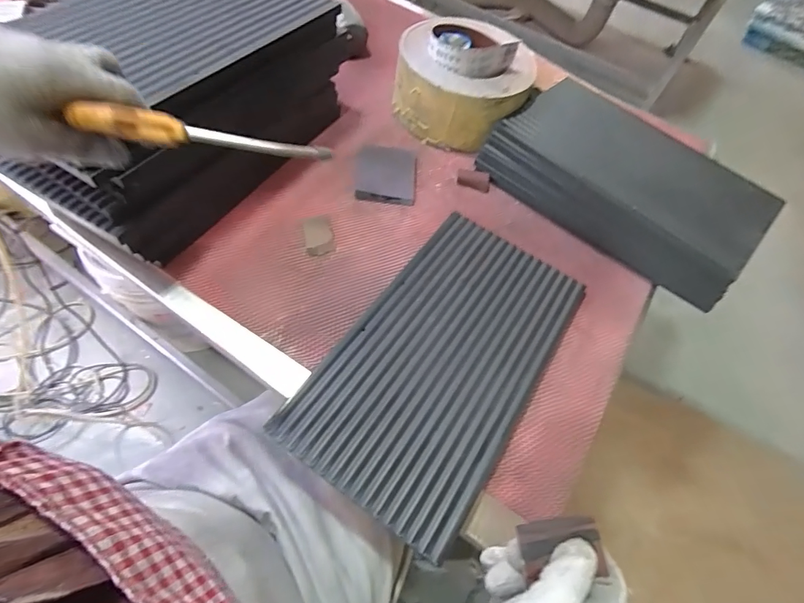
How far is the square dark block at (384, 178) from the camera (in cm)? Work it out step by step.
Edge pixels: (353, 175), (416, 175)
True span parallel to the image plane: about 10.7 cm
Span in the image = 416 - 353 = 63 px
Focal length: about 420 px
Depth = focal length * true span / span in the image = 420 * 10.7 / 63 = 71.3 cm
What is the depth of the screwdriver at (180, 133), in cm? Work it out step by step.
Edge pixels: (66, 105), (329, 158)
True span parallel to the image plane: about 18.2 cm
Span in the image = sqrt((329 - 66)^2 + (158 - 105)^2) = 268 px
Depth = focal length * true span / span in the image = 420 * 18.2 / 268 = 28.5 cm
